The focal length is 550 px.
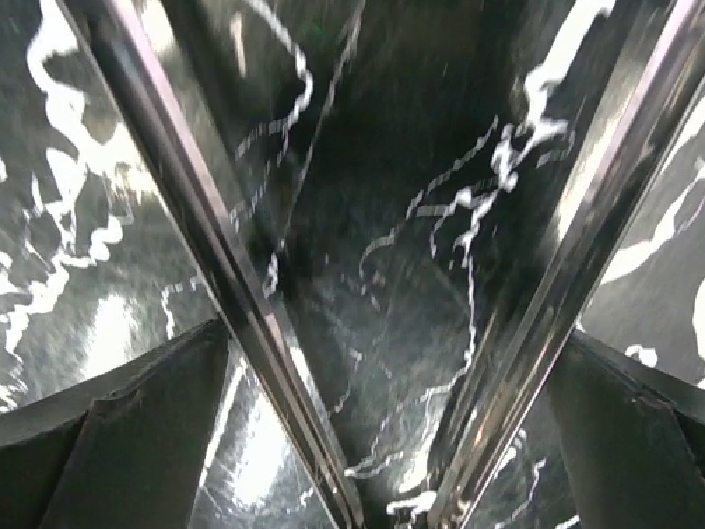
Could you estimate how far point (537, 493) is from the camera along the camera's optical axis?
0.593 feet

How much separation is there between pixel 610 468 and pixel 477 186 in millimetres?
67

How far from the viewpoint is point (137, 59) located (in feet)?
0.396

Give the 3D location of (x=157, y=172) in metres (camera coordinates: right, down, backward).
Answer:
(-0.046, -0.022, -0.133)

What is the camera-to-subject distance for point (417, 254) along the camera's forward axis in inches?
5.48

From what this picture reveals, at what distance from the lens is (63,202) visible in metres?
0.139

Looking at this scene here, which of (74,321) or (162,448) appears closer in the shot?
(162,448)

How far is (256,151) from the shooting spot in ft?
0.423

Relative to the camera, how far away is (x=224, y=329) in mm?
153

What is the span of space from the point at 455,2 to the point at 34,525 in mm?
113

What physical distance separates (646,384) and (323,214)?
0.080 metres

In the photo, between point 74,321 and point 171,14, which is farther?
point 74,321

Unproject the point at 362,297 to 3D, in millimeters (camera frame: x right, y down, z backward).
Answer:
(3, 9, -147)

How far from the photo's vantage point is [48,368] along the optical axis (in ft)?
0.547

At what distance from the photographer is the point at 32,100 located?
5.00 inches

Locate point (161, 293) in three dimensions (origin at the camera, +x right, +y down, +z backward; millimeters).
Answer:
(-51, 8, -151)

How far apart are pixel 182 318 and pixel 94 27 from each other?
0.245 feet

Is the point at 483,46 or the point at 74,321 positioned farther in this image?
the point at 74,321

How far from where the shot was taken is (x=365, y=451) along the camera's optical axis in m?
0.175

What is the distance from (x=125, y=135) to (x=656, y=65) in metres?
0.119

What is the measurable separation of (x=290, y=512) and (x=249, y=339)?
3.03 inches

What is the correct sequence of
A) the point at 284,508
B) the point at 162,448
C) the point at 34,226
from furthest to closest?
the point at 284,508
the point at 34,226
the point at 162,448

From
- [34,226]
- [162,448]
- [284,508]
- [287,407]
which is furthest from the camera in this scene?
[284,508]
